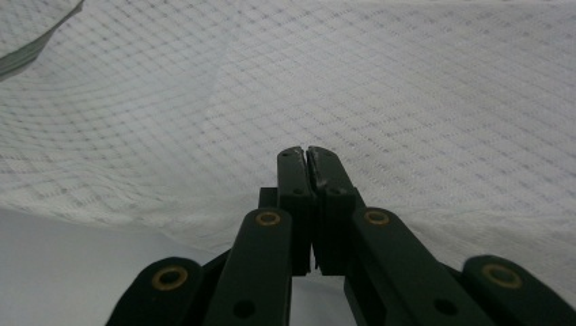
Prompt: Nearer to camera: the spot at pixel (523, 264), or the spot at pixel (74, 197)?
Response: The spot at pixel (523, 264).

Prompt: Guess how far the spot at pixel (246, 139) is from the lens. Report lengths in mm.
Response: ~134 mm.

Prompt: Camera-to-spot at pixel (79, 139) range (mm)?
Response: ~159 mm.

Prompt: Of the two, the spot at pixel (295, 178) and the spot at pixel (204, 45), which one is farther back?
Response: The spot at pixel (204, 45).

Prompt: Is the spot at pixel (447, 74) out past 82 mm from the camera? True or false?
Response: True.

